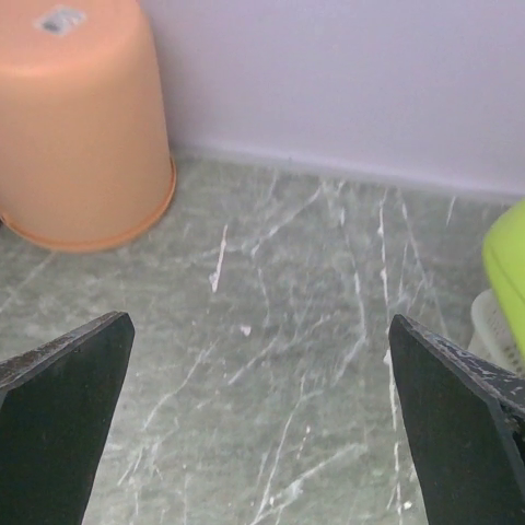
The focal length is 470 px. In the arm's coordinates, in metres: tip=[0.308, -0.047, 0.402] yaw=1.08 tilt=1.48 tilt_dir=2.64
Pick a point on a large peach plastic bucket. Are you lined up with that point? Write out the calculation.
Large peach plastic bucket: at (43, 65)
Going straight down, the gripper lands at: (215, 497)
Gap right in the image ≈ -0.186 m
Gap up in the image ≈ 0.305 m
Image right, in the arm's axes = (cos(yaw), sin(yaw)) = (cos(1.08), sin(1.08)) = (0.471, 0.882)
Image up, in the arm's axes = (-sin(yaw), cos(yaw)) = (-0.882, 0.471)
Move = gap right × image right + gap up × image up = -0.186 × (0.471, 0.882) + 0.305 × (-0.882, 0.471) = (-0.357, -0.020) m
Goal = tip + move = (0.308, -0.047) + (-0.357, -0.020) = (-0.049, -0.067) m
Distance to move = √((-0.357)² + (-0.020)²) = 0.358 m
Lined up (within 0.02 m)? 0.358 ≥ 0.02, so no
